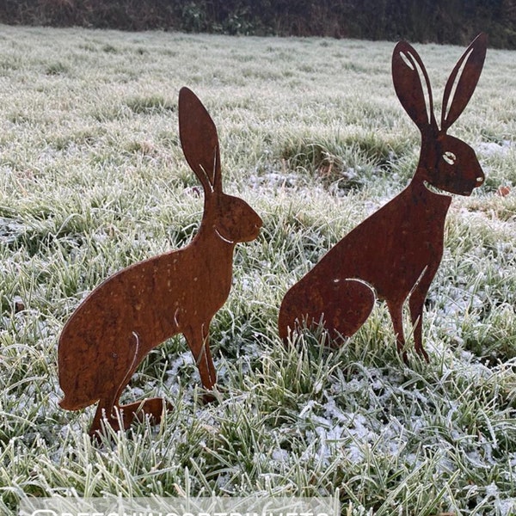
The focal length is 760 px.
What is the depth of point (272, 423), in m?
1.049
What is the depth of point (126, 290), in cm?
93.3
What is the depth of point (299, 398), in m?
1.064
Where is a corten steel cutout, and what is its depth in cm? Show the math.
Pixel: (156, 294)
Endpoints: (89, 431), (216, 129)
Span in the image = √((216 − 89)² + (431 − 129)²) = 328 px
Real span ≈ 41.0 cm
Depth = focal length × real span / span in the image = 760 × 41.0 / 328 = 95.0 cm
